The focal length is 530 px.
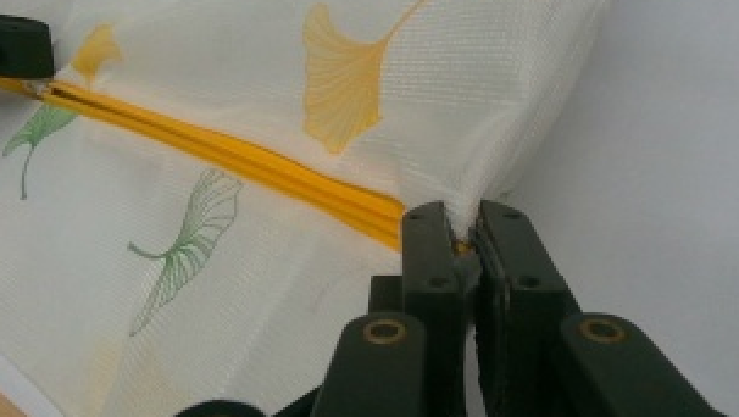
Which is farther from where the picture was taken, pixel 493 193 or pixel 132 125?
pixel 132 125

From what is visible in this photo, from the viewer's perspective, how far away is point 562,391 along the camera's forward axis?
0.070 metres

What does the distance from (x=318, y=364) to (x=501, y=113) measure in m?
0.085

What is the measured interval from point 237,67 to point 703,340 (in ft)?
0.616

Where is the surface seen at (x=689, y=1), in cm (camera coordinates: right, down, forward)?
(10.9, -7.1, 17.2)

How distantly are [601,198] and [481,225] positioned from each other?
67mm

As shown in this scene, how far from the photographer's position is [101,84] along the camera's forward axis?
0.254m

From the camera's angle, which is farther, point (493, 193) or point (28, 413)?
point (28, 413)

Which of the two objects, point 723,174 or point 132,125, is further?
point 132,125

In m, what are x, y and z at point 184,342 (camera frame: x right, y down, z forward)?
(-0.060, 0.044, 0.179)

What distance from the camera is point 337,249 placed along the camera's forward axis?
0.168 meters

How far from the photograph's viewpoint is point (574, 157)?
16.6 cm

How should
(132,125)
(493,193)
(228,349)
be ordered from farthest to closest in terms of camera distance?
(132,125), (228,349), (493,193)

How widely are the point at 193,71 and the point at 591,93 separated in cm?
15.8

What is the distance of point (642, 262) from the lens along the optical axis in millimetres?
144

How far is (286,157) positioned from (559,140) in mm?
94

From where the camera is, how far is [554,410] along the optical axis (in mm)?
73

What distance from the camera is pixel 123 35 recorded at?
253 mm

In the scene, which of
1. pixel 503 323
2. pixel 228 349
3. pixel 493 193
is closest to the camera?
pixel 503 323

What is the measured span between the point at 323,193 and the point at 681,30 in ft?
0.432

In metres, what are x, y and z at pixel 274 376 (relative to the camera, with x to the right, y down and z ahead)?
(-0.027, 0.049, 0.156)

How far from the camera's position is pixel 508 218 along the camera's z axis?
107 millimetres

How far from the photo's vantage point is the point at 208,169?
0.204 meters
